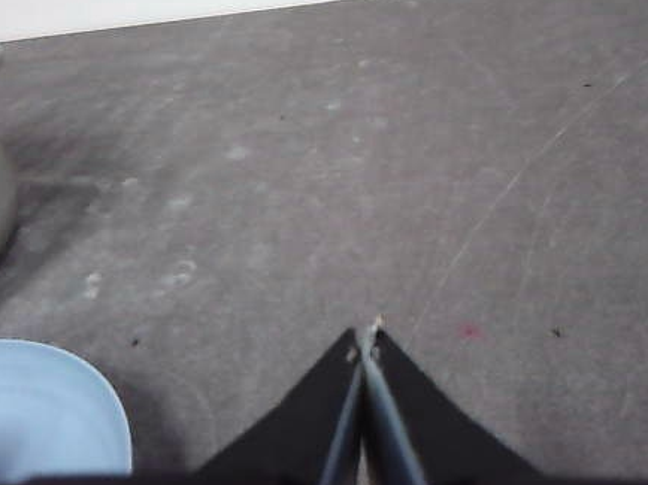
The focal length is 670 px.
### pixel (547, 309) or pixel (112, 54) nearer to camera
pixel (547, 309)

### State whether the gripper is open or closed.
The gripper looks closed, with its tips together.

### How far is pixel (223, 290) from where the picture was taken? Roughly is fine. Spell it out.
thirty-five centimetres

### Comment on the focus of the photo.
The photo is somewhat soft, and the gripper close to the camera is blurry.

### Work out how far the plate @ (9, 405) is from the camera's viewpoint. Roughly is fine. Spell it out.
thirty centimetres

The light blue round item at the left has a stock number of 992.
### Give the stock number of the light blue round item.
Its stock number is 992.

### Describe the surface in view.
A scuffed, greyish-brown flat surface

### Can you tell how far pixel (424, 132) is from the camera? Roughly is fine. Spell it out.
forty-five centimetres

